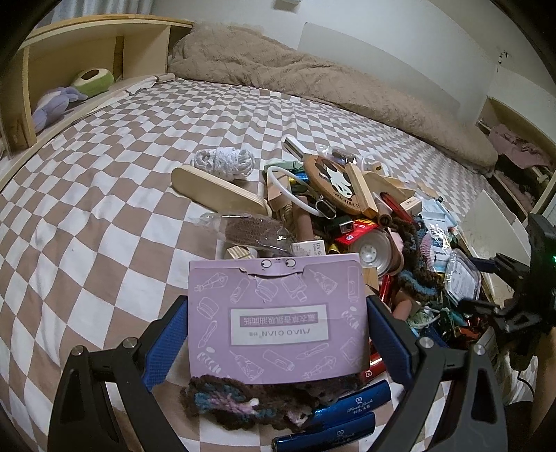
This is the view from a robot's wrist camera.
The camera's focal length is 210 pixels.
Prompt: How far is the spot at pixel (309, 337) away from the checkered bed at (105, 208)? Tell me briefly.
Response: They're about 0.241 m apart.

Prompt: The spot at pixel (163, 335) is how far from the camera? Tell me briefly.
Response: Depth: 0.076 m.

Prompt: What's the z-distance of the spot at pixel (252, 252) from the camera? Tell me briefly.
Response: I'd say 0.175 m.

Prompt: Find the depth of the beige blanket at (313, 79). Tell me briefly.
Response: 0.718 m from the camera.

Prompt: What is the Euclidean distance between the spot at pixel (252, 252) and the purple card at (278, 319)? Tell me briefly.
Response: The distance is about 0.085 m.

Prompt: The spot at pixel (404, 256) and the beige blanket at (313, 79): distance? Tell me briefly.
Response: 0.872 m or so.

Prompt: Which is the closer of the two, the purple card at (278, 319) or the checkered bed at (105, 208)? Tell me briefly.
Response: Pretty sure it's the purple card.

